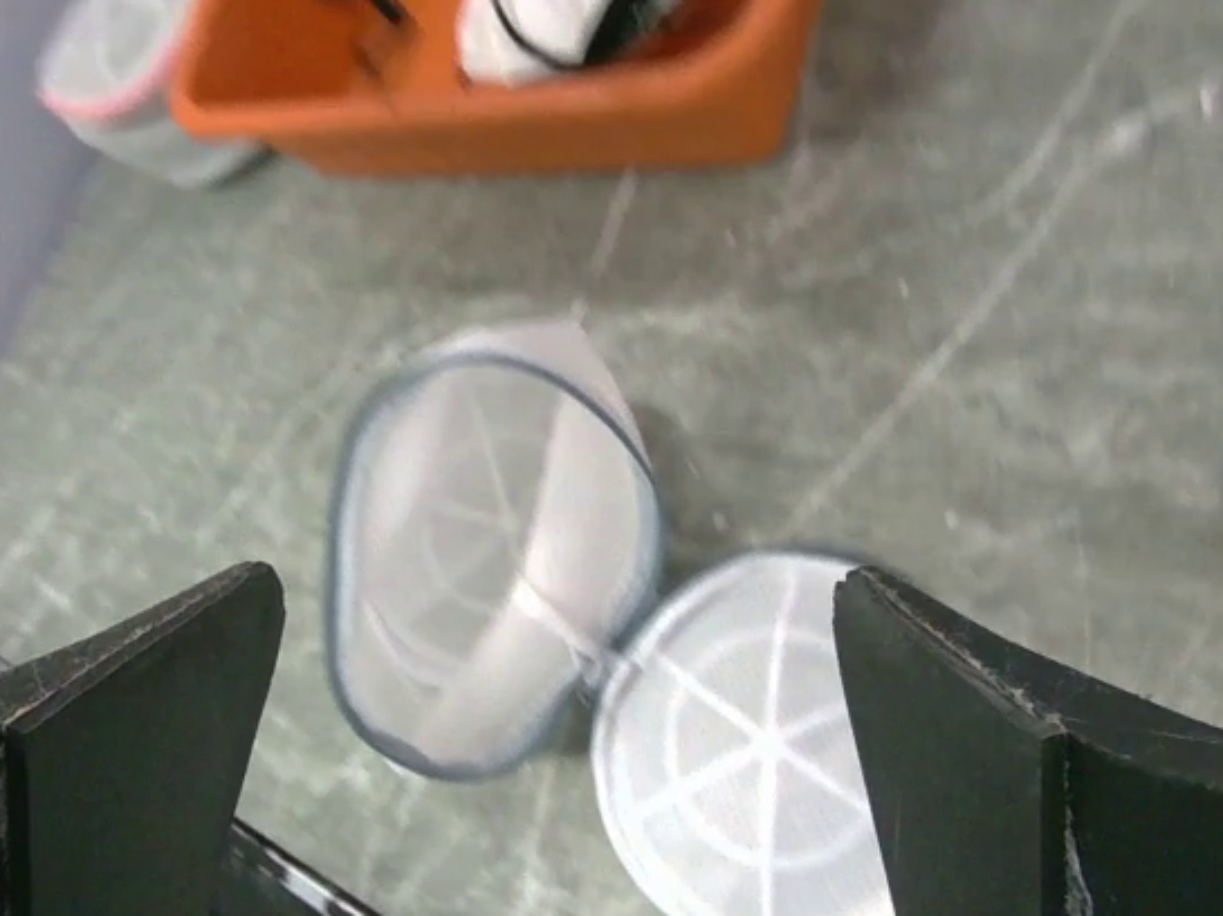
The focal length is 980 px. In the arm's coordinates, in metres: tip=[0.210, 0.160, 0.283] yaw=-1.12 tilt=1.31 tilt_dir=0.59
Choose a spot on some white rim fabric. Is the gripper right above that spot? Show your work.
White rim fabric: pixel (732, 793)
Spot straight below the gripper: (914, 757)
Error right in the image ≈ -0.066 m
Error up in the image ≈ -0.012 m
Image right, in the arm's axes = (cos(yaw), sin(yaw)) = (cos(-1.12), sin(-1.12)) = (0.436, -0.900)
Image up, in the arm's axes = (-sin(yaw), cos(yaw)) = (0.900, 0.436)
Move = error right * image right + error up * image up = -0.066 * (0.436, -0.900) + (-0.012) * (0.900, 0.436) = (-0.040, 0.054) m
Goal = tip + move = (0.210, 0.160) + (-0.040, 0.054) = (0.170, 0.214) m
Distance to move = sqrt((-0.040)^2 + 0.054^2) = 0.067 m
Lined up (within 0.02 m)? 0.067 >= 0.02, so no
